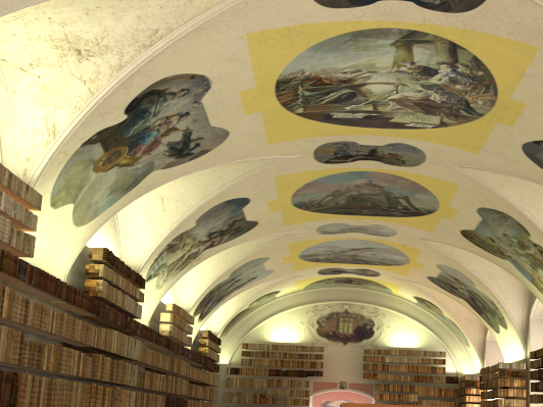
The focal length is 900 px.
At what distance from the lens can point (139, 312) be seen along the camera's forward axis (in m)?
20.5

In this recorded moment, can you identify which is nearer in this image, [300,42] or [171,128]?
[300,42]

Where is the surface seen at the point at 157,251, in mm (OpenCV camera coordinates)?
(-2635, 1123, 21356)

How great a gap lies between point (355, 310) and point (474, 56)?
83.4 feet

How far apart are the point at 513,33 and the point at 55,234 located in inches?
317

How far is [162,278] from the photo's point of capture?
23.5 m

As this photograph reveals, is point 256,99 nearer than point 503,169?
Yes

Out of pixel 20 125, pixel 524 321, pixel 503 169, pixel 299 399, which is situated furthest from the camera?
pixel 299 399

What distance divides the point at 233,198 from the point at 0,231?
9.84 metres

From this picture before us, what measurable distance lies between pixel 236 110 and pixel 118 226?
6114 millimetres

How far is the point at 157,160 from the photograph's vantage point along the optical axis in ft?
54.5

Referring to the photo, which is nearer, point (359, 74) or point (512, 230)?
point (359, 74)

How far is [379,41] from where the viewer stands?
13.7 m

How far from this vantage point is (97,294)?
17011 millimetres

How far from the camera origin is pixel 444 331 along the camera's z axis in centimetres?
3785

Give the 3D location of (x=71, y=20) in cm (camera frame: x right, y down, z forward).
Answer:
(-259, -238, 1213)

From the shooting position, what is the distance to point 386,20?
13039 mm

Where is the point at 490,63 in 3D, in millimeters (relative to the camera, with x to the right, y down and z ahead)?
(3391, -2169, 13857)

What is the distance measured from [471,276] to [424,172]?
8988 mm

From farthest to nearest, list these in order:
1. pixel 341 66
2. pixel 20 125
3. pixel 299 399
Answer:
pixel 299 399, pixel 341 66, pixel 20 125

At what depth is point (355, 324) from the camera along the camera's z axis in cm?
3811

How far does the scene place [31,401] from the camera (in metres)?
13.2

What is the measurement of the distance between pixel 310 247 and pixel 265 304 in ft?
30.9
